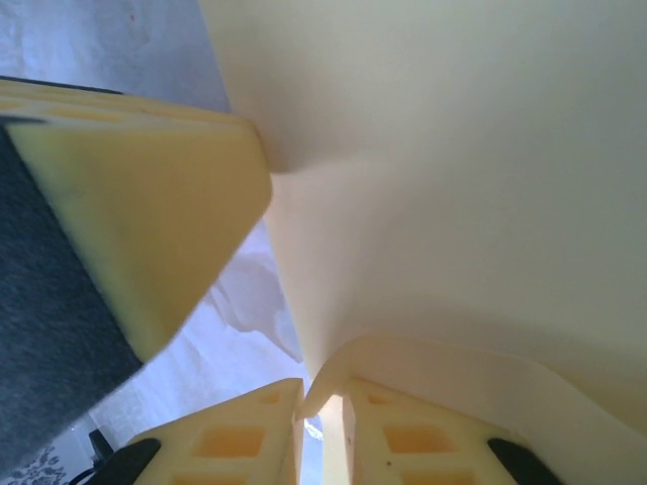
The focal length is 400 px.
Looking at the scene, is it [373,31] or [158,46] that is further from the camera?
[158,46]

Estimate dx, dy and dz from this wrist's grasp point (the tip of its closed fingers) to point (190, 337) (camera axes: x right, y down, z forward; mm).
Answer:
(-52, 0, 59)

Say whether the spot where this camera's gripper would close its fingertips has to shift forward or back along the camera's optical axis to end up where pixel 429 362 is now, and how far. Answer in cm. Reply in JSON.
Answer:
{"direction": "back", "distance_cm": 2.1}

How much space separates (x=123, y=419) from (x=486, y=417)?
30.6 centimetres

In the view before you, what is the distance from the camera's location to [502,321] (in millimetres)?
60

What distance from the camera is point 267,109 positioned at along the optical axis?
83 mm

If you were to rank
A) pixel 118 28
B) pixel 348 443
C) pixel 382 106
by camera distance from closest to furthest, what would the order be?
pixel 382 106 → pixel 348 443 → pixel 118 28

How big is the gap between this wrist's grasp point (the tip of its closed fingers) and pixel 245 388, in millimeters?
50

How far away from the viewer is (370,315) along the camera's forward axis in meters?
0.080

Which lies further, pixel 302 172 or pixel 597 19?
pixel 302 172

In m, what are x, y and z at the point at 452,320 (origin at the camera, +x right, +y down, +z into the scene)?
(0.022, 0.012, 0.067)

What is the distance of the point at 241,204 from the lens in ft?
0.231

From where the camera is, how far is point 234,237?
6.9 centimetres

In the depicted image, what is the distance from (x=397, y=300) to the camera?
7.4 centimetres

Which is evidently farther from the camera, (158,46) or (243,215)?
(158,46)

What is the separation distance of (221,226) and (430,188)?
3.4 centimetres

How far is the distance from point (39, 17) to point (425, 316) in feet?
0.627

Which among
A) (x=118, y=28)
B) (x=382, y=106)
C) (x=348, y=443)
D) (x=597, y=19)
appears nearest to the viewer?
(x=597, y=19)

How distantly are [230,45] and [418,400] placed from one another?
3.28 inches

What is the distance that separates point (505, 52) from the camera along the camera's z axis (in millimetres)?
50

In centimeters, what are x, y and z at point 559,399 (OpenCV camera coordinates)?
(3.4, 2.2, 5.7)

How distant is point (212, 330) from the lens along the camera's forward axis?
13.7 cm

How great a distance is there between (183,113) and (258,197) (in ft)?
0.065

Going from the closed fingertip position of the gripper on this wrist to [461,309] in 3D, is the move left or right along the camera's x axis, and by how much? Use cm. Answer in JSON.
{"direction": "right", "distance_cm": 2.2}

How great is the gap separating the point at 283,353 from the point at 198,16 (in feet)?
0.282

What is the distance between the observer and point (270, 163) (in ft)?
0.290

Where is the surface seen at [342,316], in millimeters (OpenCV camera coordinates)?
(4, 15, 87)
